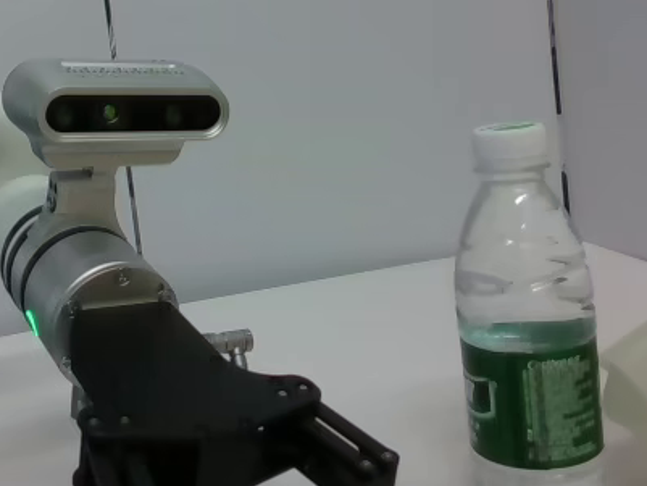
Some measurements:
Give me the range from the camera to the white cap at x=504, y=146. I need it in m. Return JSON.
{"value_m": 0.426}
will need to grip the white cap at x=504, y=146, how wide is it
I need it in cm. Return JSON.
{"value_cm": 2.1}
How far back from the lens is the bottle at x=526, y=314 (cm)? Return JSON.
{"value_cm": 42.5}
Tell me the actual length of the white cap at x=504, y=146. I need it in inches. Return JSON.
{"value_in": 1.2}
